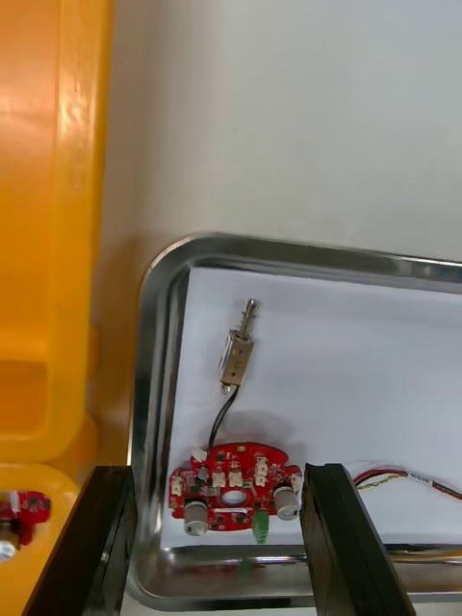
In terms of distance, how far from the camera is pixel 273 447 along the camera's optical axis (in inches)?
10.36

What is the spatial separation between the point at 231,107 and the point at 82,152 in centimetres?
10.1

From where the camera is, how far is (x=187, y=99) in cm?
20.2

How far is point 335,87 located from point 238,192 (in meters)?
0.080

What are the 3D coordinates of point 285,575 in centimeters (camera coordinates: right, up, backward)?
(4.7, -20.4, -27.6)

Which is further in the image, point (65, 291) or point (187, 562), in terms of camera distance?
point (187, 562)

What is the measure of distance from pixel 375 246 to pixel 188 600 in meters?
0.268

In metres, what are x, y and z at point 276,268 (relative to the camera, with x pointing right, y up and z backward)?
(0.033, 0.018, -0.225)

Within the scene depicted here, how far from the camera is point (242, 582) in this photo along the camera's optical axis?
10.59 inches

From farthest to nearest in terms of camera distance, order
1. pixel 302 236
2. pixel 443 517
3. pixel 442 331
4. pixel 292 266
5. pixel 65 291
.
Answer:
pixel 443 517 > pixel 442 331 > pixel 302 236 > pixel 292 266 > pixel 65 291

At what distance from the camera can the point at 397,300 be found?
0.811 ft

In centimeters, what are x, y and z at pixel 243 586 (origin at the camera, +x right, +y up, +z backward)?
(1.6, -20.5, -26.7)

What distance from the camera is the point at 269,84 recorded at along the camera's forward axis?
0.206m

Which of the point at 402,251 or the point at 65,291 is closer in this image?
the point at 65,291

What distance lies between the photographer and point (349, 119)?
216 mm

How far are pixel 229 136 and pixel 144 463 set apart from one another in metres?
0.195

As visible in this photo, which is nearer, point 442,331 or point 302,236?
point 302,236

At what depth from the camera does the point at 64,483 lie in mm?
176

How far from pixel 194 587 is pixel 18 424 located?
0.608 ft

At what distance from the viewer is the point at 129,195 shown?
211 mm

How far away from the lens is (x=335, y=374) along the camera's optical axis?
0.836 ft

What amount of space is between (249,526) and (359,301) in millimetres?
184

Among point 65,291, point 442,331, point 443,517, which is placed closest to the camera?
point 65,291
